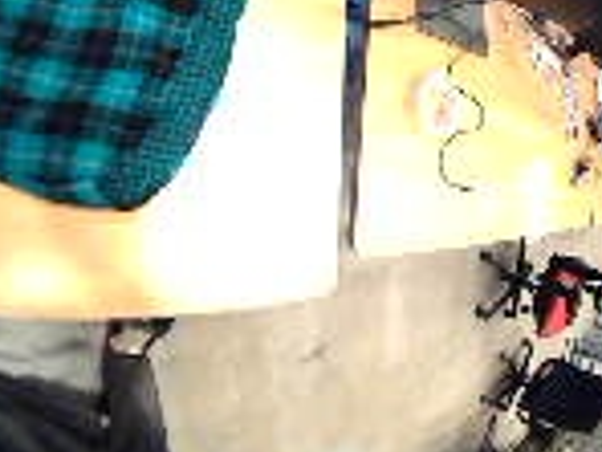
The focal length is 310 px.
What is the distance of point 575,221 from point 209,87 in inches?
50.22

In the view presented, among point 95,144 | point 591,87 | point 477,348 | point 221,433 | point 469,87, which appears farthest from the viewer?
point 477,348

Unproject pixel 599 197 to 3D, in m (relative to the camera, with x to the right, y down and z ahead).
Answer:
(1.349, -0.091, 1.033)

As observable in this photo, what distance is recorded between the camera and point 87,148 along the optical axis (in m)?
0.292

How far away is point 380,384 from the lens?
1.681 metres

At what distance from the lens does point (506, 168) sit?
68.2 cm

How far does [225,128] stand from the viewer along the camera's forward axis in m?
0.368

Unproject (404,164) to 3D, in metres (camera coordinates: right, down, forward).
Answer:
(0.189, -0.111, 0.547)

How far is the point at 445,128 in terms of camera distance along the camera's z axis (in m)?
0.527

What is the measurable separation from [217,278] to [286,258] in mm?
93

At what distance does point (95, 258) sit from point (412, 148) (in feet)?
1.737

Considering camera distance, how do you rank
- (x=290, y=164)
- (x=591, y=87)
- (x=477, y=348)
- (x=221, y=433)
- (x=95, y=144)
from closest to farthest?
(x=95, y=144) < (x=290, y=164) < (x=591, y=87) < (x=221, y=433) < (x=477, y=348)

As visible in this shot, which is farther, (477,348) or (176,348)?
(477,348)

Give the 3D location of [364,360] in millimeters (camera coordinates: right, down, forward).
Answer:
(322, 730, 1614)

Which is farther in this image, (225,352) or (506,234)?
(225,352)

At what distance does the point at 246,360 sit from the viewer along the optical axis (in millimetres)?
1364

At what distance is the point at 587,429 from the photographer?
4.357 feet

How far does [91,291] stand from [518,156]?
939 millimetres

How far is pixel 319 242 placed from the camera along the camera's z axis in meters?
0.435

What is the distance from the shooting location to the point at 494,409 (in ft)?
7.430

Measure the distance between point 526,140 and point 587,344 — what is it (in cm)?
428.9

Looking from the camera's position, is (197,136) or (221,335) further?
(221,335)

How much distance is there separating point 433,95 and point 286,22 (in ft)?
1.026
